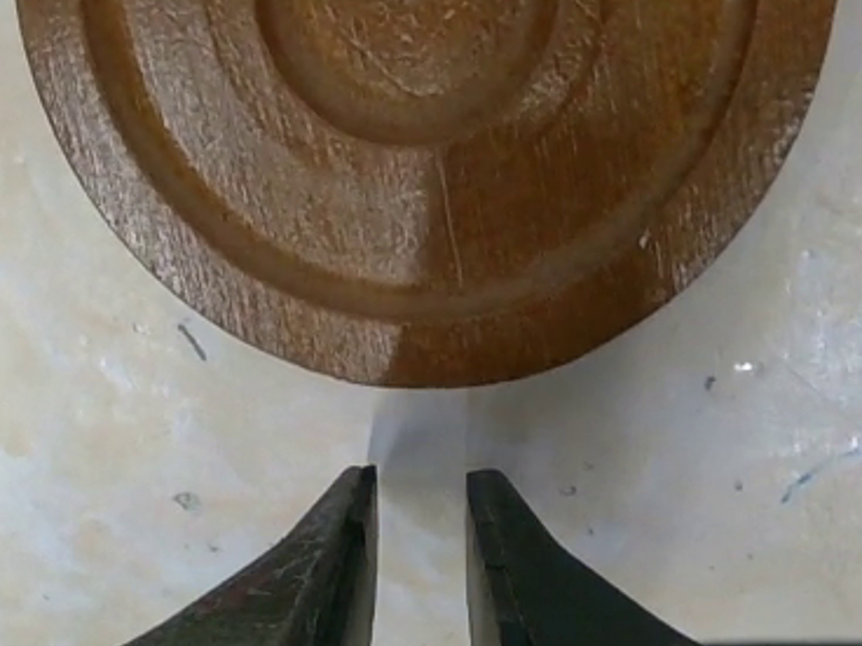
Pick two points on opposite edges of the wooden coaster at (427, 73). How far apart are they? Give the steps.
True size ~ 10.6 cm
Edge pixels: (38, 84), (813, 84)
Size in pixels = 813 - 38 = 775 px
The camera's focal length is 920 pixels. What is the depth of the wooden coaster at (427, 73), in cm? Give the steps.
Distance from the camera = focal length * true size / size in pixels = 920 * 10.6 / 775 = 12.6 cm
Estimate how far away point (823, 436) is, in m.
0.14
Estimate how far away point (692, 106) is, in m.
0.12
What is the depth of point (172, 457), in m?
0.16
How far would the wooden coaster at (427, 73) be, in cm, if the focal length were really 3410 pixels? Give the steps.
Distance from the camera = focal length * true size / size in pixels = 3410 * 10.6 / 775 = 46.6 cm
